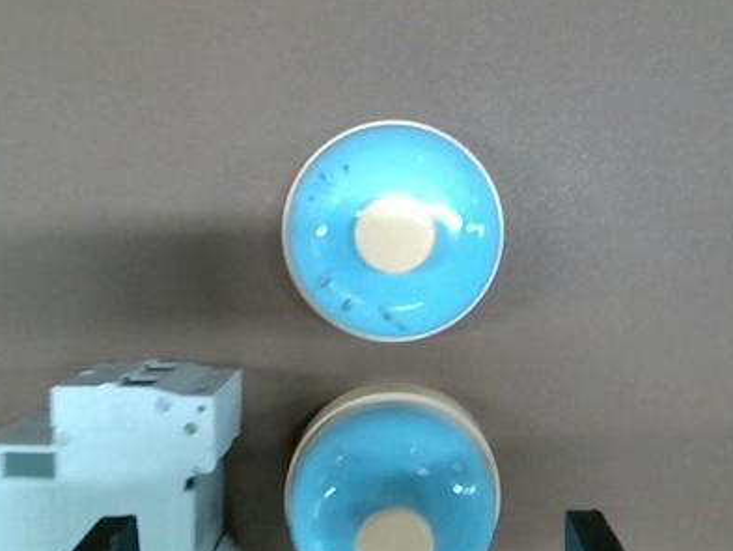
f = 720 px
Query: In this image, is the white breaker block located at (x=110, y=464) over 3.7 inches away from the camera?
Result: Yes.
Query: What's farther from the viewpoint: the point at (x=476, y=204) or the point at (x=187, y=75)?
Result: Of the point at (x=476, y=204) and the point at (x=187, y=75), the one sitting further away is the point at (x=187, y=75).
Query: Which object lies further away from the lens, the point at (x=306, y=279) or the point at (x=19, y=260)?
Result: Comparing how far the point at (x=306, y=279) and the point at (x=19, y=260) are from the camera, the farther is the point at (x=19, y=260).
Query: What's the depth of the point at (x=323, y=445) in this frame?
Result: In this image, the depth of the point at (x=323, y=445) is roughly 8.0 inches.
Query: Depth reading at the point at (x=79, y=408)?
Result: The range from the camera to the point at (x=79, y=408) is 7.6 inches.
